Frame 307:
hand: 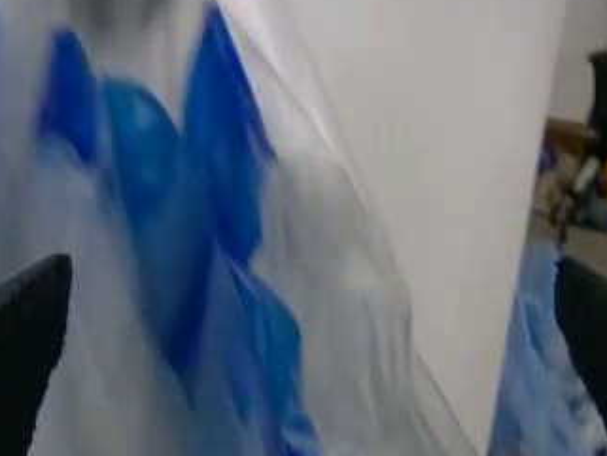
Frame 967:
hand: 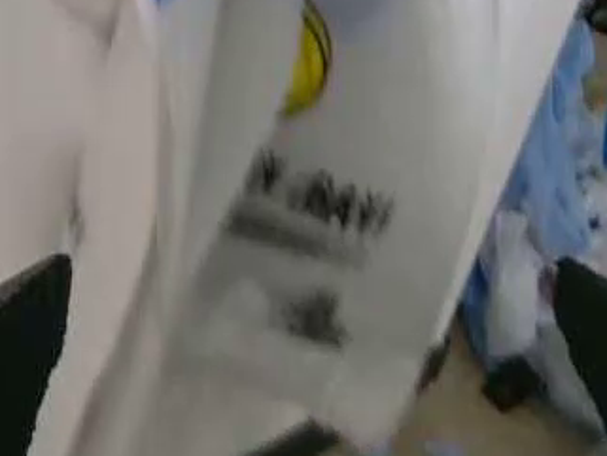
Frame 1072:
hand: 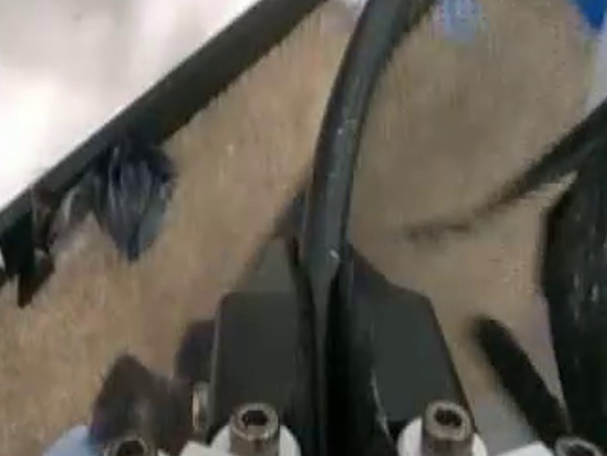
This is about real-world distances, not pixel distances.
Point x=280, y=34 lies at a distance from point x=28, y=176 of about 0.263 m.
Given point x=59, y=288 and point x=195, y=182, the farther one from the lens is point x=195, y=182.
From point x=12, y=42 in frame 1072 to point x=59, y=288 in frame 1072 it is 0.153 m.
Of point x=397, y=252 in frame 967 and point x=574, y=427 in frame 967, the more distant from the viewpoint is point x=574, y=427 in frame 967.
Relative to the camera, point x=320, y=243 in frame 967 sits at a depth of 0.392 m.
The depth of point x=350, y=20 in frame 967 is 0.342 m.
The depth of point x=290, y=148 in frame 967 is 0.365 m.
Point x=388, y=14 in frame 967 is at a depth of 0.343 m.
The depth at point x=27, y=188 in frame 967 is 0.299 m.
